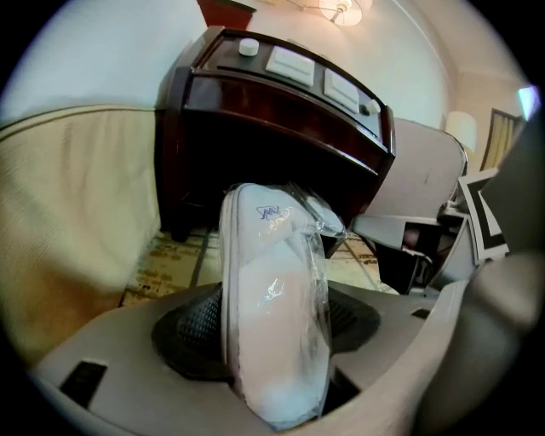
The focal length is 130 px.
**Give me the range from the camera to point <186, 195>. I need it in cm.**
Roughly 27.8 centimeters.

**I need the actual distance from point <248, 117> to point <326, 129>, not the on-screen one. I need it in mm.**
I get 147 millimeters.

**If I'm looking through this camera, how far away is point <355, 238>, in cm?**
The camera is 60.5 centimeters from point <355, 238>.

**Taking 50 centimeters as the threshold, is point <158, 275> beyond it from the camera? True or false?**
false

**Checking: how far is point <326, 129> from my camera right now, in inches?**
8.1 inches from the camera.

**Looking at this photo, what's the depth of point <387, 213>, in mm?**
491 millimeters.

